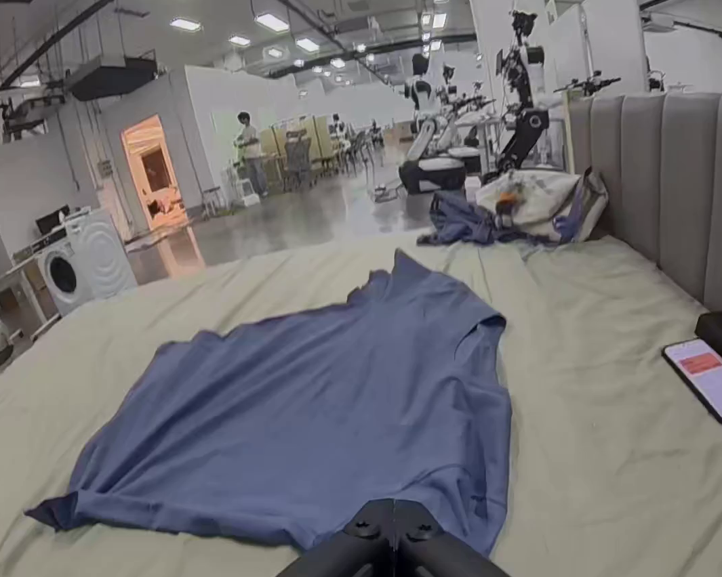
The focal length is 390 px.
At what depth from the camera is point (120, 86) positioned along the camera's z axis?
5.949 meters

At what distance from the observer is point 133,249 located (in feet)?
18.661

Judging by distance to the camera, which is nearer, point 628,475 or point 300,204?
point 628,475

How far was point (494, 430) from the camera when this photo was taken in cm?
36.0

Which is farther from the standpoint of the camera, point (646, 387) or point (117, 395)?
point (117, 395)

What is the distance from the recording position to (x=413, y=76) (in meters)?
3.863

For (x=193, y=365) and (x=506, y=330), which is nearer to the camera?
(x=506, y=330)

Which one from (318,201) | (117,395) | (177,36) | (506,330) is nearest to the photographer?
(506,330)

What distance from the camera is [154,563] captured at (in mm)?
287

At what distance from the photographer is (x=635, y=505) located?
0.790ft

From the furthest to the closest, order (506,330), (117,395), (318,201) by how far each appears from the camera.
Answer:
(318,201), (117,395), (506,330)

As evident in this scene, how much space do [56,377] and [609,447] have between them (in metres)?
1.143

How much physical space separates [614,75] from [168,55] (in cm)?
764.0

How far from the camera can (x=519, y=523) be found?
0.869 feet

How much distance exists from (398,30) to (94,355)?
7.808m

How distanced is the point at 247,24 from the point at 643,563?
860.0 cm

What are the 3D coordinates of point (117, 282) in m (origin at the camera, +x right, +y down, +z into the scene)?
(-2.163, -0.126, 3.032)

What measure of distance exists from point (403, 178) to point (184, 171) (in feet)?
15.554

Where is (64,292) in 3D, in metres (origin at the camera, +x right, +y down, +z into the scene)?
(-2.616, -0.065, 2.781)

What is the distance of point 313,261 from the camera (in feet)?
3.529

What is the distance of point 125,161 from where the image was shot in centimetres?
674.4

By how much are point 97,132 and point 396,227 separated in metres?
7.155

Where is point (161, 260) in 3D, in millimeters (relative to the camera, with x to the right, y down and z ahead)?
(-2433, -405, 4363)
